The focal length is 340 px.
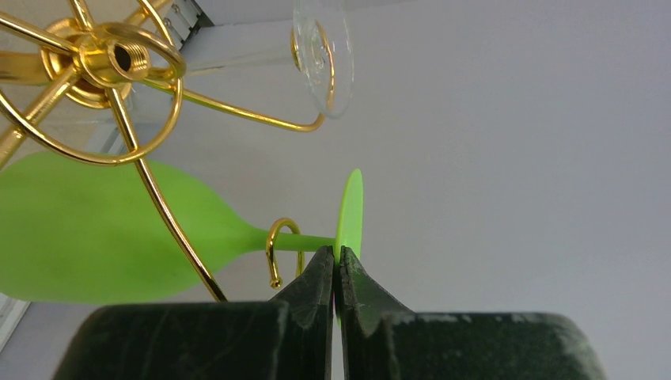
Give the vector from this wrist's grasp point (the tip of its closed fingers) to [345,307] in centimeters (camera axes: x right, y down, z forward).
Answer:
(0.3, 0.0, -6.8)

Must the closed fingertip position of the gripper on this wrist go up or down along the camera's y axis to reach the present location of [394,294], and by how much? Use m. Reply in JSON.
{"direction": "down", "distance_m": 0.055}

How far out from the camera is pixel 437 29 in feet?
1.350

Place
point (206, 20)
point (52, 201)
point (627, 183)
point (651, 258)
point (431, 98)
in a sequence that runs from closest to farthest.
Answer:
point (52, 201), point (651, 258), point (627, 183), point (431, 98), point (206, 20)

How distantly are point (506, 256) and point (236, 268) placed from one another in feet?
0.798

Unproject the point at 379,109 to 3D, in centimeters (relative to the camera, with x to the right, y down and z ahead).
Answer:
(4.1, -9.4, 37.8)

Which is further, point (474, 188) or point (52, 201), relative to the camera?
point (474, 188)

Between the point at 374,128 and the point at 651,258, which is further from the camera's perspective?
the point at 374,128

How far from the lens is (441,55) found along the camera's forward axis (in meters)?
0.391

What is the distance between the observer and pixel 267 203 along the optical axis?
0.364 meters

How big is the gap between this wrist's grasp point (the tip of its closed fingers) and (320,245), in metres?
0.011

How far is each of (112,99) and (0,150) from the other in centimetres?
3.1

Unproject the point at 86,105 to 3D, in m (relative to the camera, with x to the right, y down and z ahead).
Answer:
(-0.074, -0.026, 0.098)

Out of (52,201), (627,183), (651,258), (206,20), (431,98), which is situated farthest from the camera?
(206,20)

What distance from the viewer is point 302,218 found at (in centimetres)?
34.1

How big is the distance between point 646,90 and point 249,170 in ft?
1.322

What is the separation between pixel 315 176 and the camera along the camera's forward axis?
0.363 metres

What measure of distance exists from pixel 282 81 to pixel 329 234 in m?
0.238

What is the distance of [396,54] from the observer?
412mm

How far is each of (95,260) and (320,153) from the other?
25.0cm

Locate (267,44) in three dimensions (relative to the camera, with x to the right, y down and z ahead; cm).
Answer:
(-11.1, -22.2, 50.6)

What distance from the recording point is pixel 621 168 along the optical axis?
0.288m

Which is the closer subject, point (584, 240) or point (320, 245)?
point (320, 245)

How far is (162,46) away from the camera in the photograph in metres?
0.086

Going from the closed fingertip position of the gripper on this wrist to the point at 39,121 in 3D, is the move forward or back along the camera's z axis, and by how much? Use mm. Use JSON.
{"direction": "back", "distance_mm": 63}

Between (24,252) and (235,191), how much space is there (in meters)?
0.236

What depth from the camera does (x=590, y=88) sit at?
32.7 centimetres
